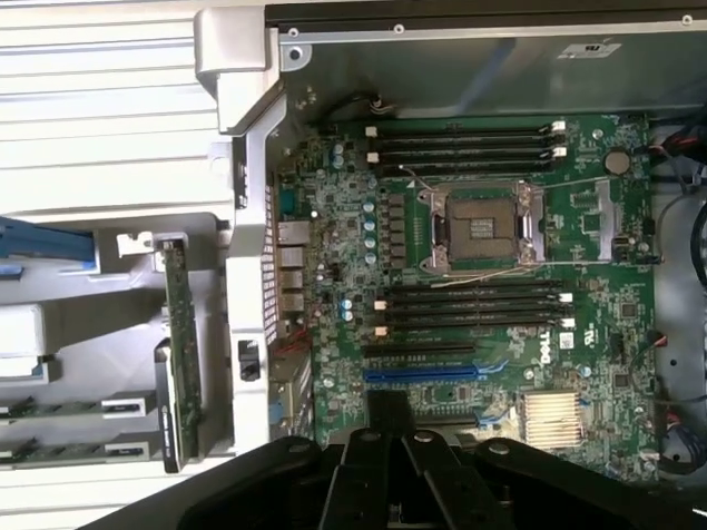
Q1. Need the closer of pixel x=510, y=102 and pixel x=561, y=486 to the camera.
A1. pixel x=561, y=486

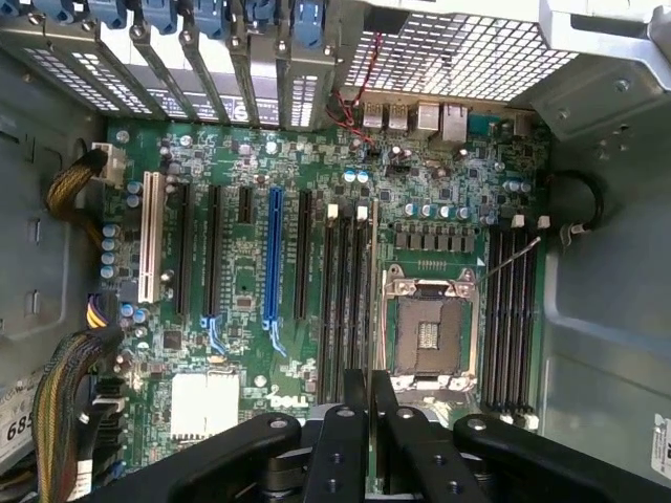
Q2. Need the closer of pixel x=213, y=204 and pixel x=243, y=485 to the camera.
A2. pixel x=243, y=485

